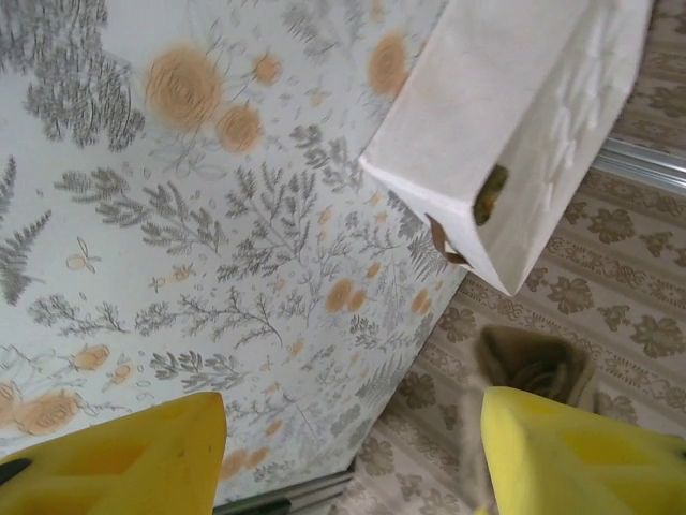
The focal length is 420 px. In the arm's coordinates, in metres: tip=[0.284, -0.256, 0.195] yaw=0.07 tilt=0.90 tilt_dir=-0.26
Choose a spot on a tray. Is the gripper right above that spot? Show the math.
Tray: pixel (504, 97)
Spot straight below the gripper: (41, 171)
Gap right in the picture ~ 0.267 m
Gap up in the picture ~ -0.021 m (measured parallel to the ground, though from here the point appears above the landing spot)
Picture right, in the arm's axes = (cos(yaw), sin(yaw)) = (cos(0.07), sin(0.07)) = (0.998, 0.070)
Picture up, in the arm's axes = (-sin(yaw), cos(yaw)) = (-0.070, 0.998)
Move = gap right * picture right + gap up * picture up = 0.267 * (0.998, 0.070) + (-0.021) * (-0.070, 0.998) = (0.268, -0.002) m
New position = tip + move = (0.284, -0.256) + (0.268, -0.002) = (0.552, -0.258) m
Length of the move = sqrt(0.268**2 + (-0.002)**2) = 0.268 m
Lined up (within 0.02 m)? 0.268 >= 0.02, so no
